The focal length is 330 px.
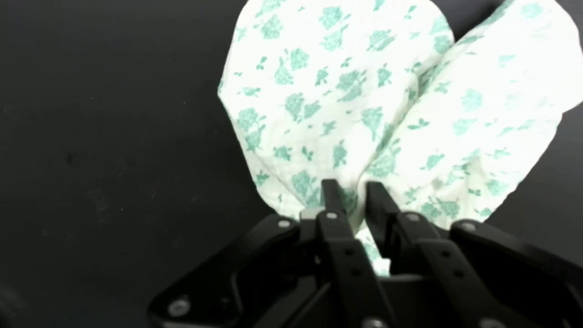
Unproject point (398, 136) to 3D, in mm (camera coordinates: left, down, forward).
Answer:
(-52, -14, 164)

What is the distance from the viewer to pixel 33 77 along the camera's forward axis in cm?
23.2

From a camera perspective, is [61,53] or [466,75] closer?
[466,75]

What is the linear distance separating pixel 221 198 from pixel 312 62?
12.7cm

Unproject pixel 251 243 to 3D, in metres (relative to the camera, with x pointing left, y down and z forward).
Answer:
(0.013, 0.025, 0.109)

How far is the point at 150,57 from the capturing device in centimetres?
22.5

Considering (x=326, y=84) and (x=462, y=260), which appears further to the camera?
(x=326, y=84)

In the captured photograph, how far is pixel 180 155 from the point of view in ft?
0.820

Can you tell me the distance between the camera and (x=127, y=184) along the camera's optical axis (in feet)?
0.855

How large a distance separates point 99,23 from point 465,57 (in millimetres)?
222

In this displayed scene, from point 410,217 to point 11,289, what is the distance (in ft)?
1.179

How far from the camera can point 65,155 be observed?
253 mm

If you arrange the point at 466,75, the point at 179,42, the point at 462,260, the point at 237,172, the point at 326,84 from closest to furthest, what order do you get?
1. the point at 462,260
2. the point at 466,75
3. the point at 326,84
4. the point at 179,42
5. the point at 237,172

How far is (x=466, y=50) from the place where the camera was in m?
0.174

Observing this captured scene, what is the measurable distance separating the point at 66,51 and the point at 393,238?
0.238 metres

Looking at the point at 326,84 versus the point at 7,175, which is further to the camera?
the point at 7,175

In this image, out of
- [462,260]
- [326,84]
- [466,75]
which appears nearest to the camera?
[462,260]

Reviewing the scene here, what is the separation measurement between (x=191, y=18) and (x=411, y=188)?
170mm

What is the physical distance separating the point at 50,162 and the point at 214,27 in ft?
0.541

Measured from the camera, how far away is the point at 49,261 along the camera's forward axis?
0.290 metres

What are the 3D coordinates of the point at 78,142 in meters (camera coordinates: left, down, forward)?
(0.160, -0.017, 0.249)

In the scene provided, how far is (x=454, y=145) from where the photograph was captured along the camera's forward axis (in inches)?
6.37

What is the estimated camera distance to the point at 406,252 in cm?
11.5
